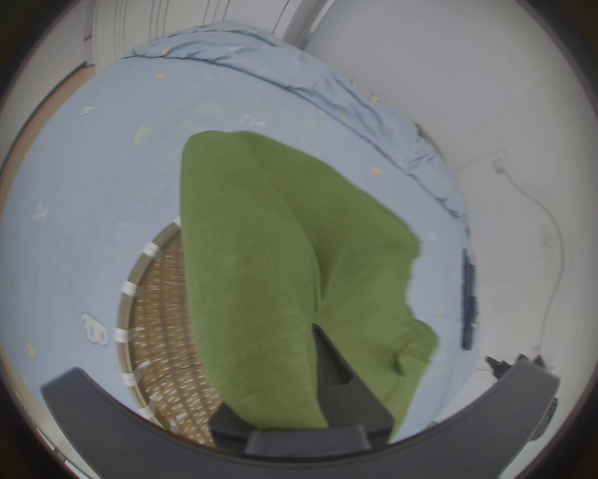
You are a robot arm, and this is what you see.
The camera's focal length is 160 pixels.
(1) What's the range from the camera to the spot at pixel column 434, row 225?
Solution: Roughly 0.491 m.
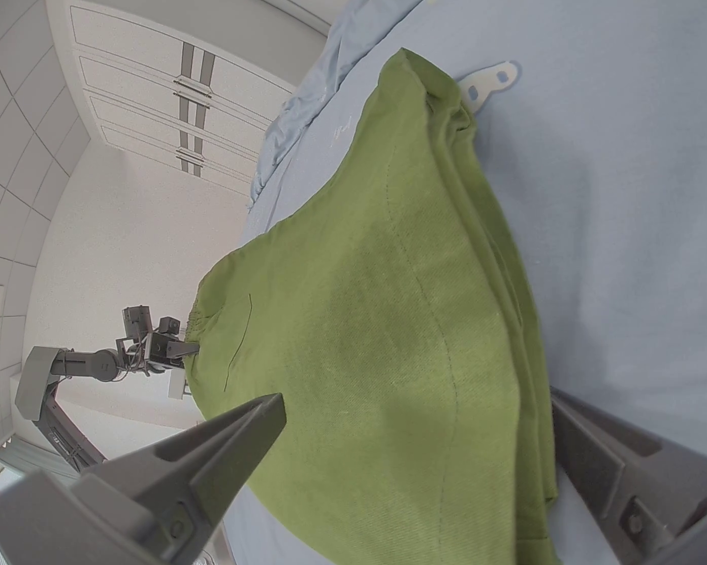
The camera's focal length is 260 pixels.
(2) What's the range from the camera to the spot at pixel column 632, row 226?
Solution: Roughly 0.048 m.
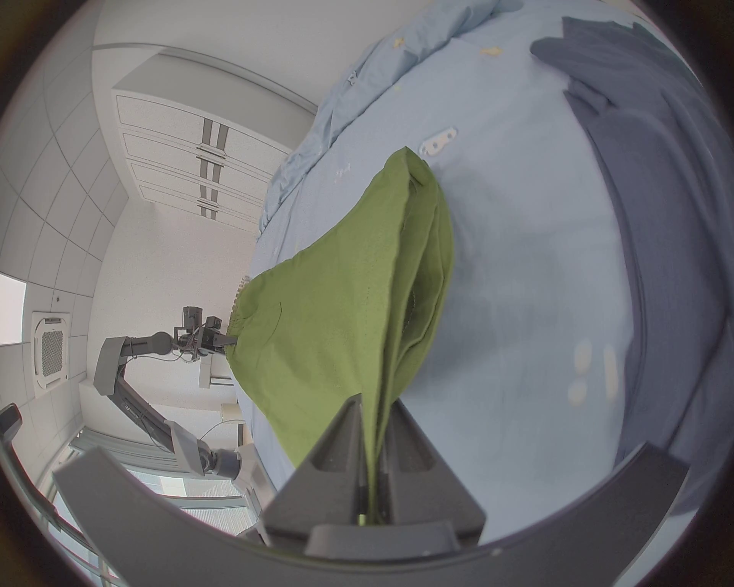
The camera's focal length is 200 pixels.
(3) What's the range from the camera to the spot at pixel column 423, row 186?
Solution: Roughly 0.144 m.
